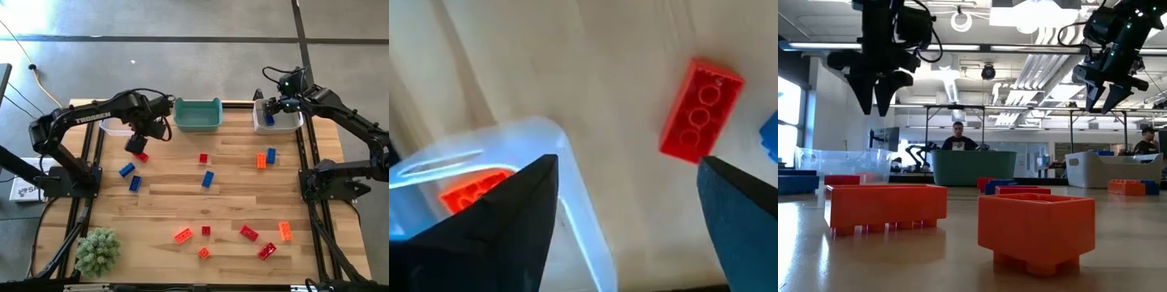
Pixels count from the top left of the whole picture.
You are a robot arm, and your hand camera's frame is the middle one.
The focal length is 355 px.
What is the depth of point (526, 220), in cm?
7.4
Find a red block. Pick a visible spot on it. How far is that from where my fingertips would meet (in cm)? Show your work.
Where the fingertips would meet: pixel (635, 173), depth ≈ 11.0 cm
Red block: pixel (701, 111), depth ≈ 22.3 cm
Forward = object depth − fingertip depth = 22.3 − 11.0 = 11.3 cm
Right of the fingertips ≈ 5.2 cm
Down from the fingertips ≈ -2.0 cm
Total distance = √(forward² + right² + down²) = √(11.3² + 5.2² + (-2.0)²) = 12.6 cm
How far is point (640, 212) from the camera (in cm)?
28.2
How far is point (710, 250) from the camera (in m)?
0.28
